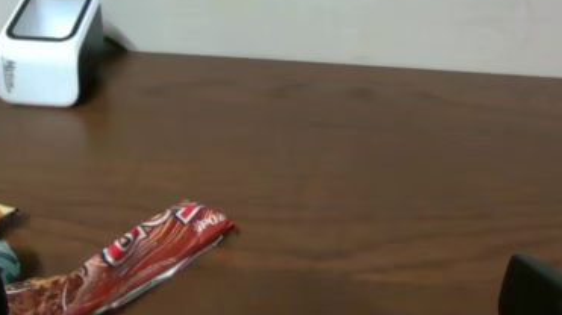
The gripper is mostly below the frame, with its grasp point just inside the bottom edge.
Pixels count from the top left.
The sideways correction needed to align the end effector with the red wrapper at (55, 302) is 97 millimetres left.
Ignoring sideways offset, the red wrapper is ahead of the fingertips along the gripper's axis by 118 millimetres.
